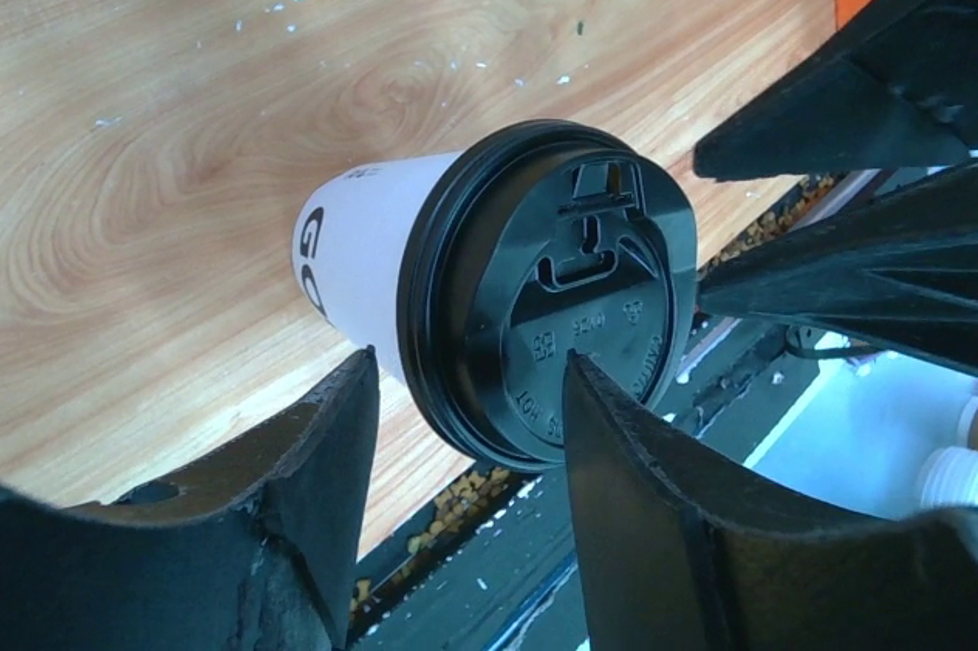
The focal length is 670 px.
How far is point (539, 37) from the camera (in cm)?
29.5
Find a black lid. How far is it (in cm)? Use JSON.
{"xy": [548, 271], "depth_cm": 14.9}
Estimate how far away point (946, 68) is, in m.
0.148
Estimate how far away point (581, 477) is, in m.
0.121
